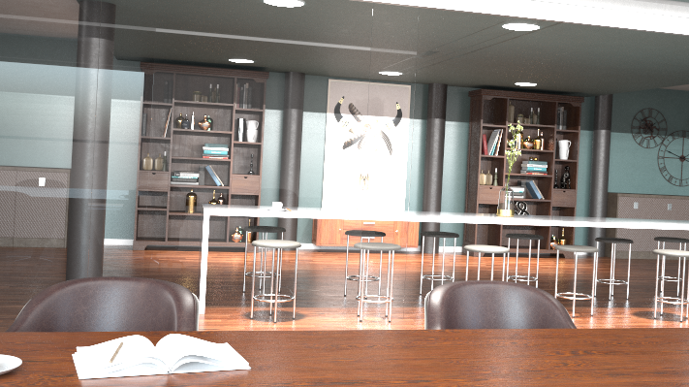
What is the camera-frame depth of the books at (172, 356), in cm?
155.2
